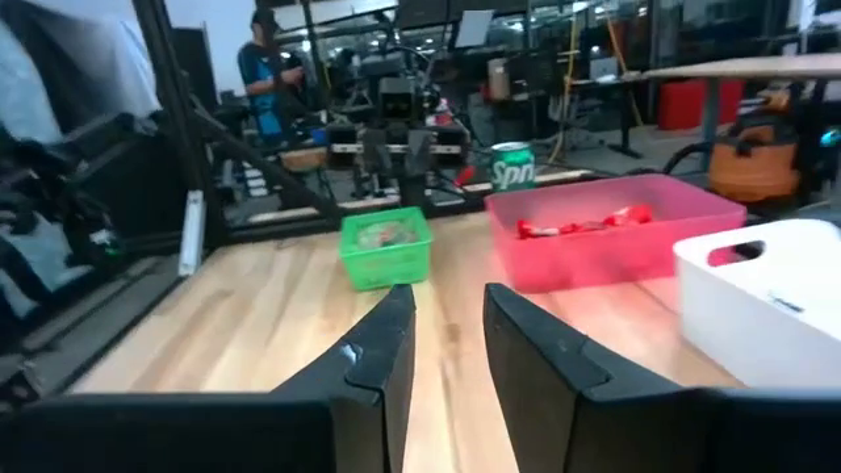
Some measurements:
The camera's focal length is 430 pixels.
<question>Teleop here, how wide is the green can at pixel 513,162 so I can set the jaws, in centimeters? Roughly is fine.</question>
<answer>6</answer>
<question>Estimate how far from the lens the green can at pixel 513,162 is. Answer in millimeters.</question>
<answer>624</answer>
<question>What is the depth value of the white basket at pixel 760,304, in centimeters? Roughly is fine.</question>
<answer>27</answer>
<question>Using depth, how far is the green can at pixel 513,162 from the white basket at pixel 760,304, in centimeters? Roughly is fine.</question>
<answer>39</answer>
